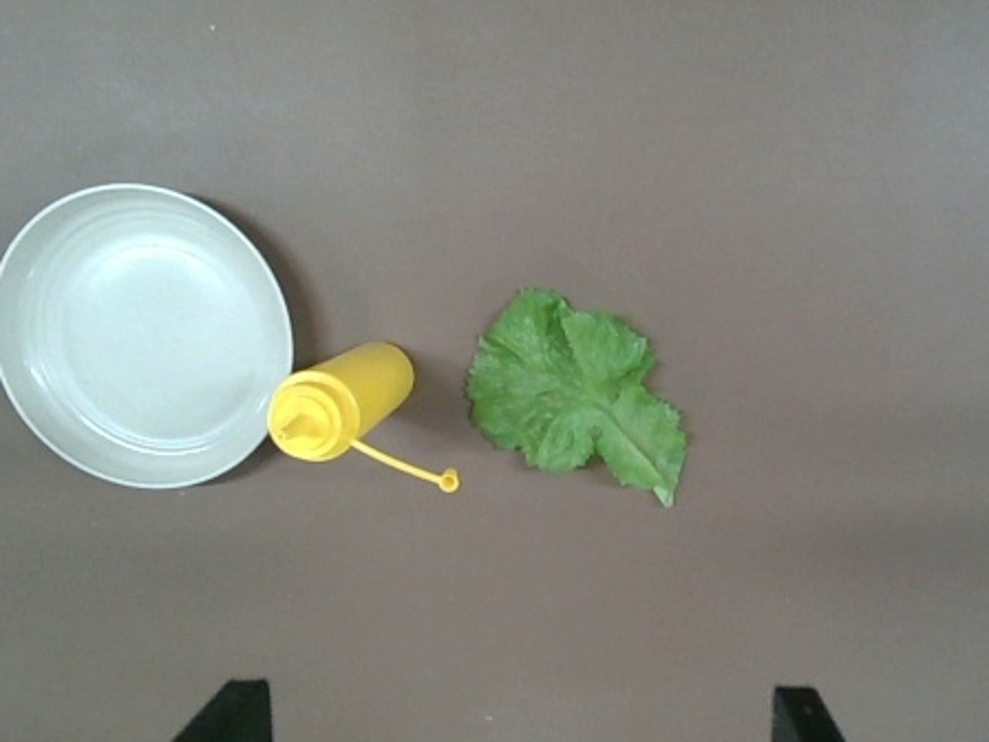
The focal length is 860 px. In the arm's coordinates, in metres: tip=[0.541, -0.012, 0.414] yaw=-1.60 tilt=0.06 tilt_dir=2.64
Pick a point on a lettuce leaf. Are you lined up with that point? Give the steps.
Lettuce leaf: at (579, 394)
Spot straight below the gripper: (579, 382)
Offset right in the picture ≈ 0.000 m
Offset up in the picture ≈ -0.007 m
Picture right, in the arm's axes = (cos(yaw), sin(yaw)) = (cos(-1.60), sin(-1.60)) = (-0.029, -1.000)
Picture up, in the arm's axes = (-sin(yaw), cos(yaw)) = (1.000, -0.029)
Move = offset right · picture right + offset up · picture up = 0.000 · (-0.029, -1.000) + (-0.007) · (1.000, -0.029) = (-0.007, 0.000) m
New position = tip + move = (0.541, -0.012) + (-0.007, 0.000) = (0.534, -0.012) m
Distance to move = √((-0.007)² + 0.000²) = 0.007 m
Lined up (within 0.02 m)? 0.007 < 0.02, so yes
